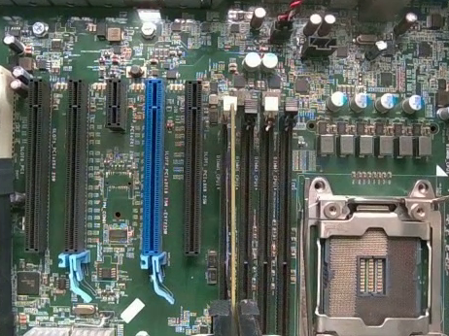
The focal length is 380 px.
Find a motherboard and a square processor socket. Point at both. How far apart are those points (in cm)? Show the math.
Motherboard: pixel (205, 158), depth ≈ 20.4 cm
Square processor socket: pixel (375, 246), depth ≈ 20.1 cm
Gap across the image ≈ 10.1 cm
Depth gap = 20.4 - 20.1 = 0.3 cm
Total distance = sqrt(gap across the image^2 + depth gap^2) = sqrt(10.1^2 + 0.3^2) = 10.1 cm
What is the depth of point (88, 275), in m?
0.20
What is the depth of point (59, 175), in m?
0.20
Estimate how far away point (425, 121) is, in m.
0.20
